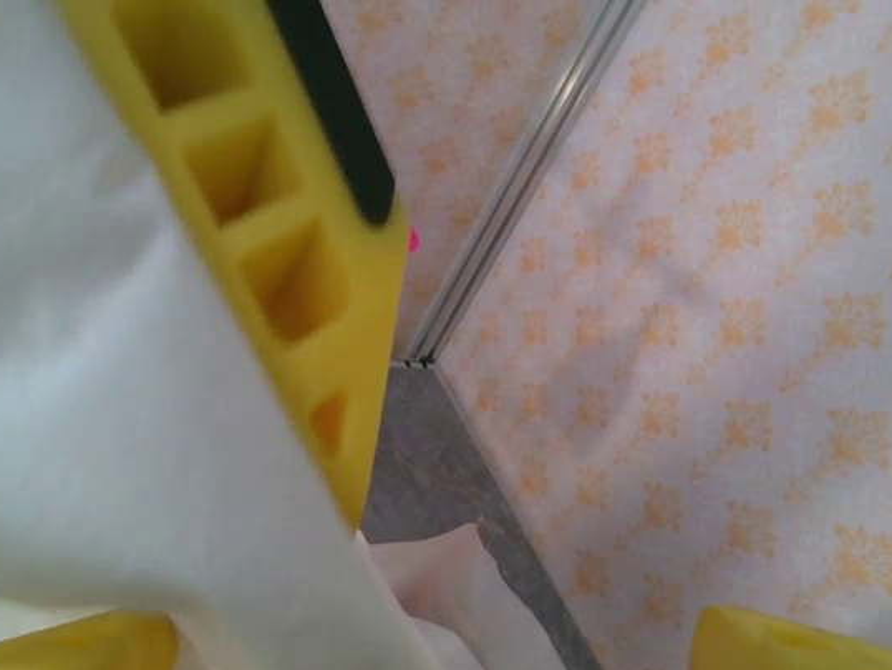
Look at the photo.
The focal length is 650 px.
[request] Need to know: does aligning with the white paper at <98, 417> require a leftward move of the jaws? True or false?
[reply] true
